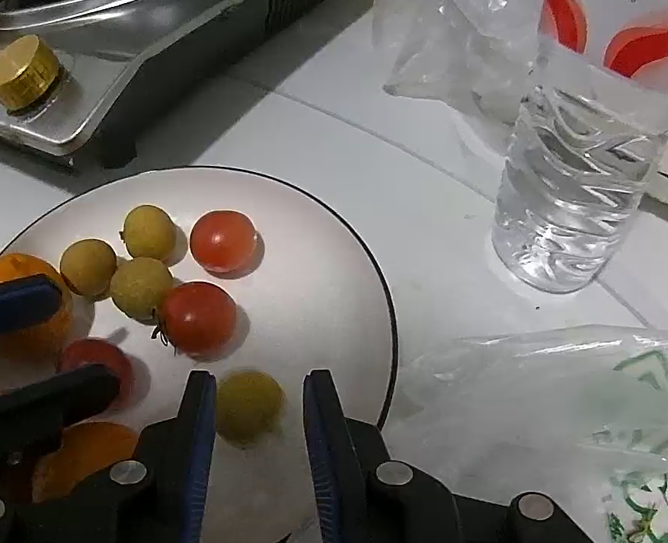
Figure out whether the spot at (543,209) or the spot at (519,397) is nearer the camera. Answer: The spot at (519,397) is nearer.
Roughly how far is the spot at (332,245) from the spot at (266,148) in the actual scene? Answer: It's about 4.4 in.
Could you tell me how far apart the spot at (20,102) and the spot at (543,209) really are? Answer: About 9.6 in.
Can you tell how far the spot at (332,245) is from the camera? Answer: Roughly 7.2 in from the viewpoint.
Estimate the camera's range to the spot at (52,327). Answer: Its depth is about 6.1 in.
